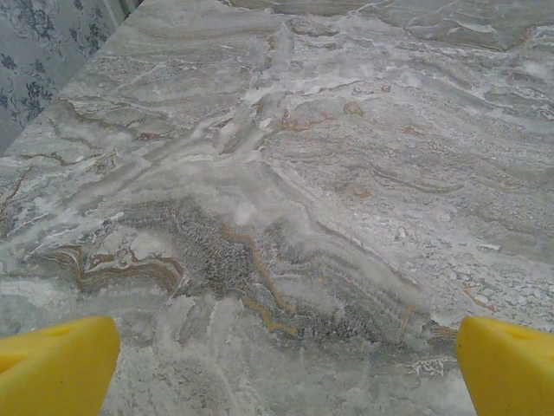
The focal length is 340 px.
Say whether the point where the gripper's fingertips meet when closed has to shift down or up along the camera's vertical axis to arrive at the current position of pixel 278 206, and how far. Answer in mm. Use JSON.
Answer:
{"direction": "up", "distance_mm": 36}

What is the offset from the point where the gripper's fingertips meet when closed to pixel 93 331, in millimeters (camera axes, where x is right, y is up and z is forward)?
(-48, 5, -10)

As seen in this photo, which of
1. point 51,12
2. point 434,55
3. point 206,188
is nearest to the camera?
point 206,188

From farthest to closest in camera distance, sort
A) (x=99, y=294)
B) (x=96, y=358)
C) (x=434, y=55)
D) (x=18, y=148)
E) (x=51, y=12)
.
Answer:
(x=51, y=12)
(x=434, y=55)
(x=18, y=148)
(x=99, y=294)
(x=96, y=358)

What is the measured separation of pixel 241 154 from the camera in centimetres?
21.4

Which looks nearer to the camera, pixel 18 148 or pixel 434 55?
pixel 18 148

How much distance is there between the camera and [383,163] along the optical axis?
0.660ft

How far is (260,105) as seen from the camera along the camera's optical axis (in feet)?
0.798

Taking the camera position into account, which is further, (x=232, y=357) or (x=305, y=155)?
(x=305, y=155)

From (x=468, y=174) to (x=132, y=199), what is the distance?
194 millimetres

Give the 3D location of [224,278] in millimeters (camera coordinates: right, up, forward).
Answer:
(-27, -34, 164)

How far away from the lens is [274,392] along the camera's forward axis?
133 mm

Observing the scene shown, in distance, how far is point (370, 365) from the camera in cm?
13.6

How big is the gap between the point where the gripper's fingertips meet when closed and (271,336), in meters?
0.057

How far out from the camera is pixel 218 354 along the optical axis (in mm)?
143

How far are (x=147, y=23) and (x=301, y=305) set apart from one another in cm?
32.7

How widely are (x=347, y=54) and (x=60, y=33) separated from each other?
0.939 ft

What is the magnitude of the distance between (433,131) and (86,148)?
0.229 m

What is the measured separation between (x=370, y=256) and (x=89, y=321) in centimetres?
12.2

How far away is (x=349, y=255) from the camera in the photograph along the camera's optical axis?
16.7 centimetres

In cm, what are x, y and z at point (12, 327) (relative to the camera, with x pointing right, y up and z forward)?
(-12.5, -5.5, 15.6)

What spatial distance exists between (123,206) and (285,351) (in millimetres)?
123

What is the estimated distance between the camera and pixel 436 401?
0.416 feet

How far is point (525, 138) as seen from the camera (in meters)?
0.205

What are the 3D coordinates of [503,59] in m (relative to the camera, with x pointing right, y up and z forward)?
(0.170, 0.114, 0.256)

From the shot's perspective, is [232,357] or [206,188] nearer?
[232,357]

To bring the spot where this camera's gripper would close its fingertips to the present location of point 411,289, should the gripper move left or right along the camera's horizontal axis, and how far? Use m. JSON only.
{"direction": "right", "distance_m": 0.058}
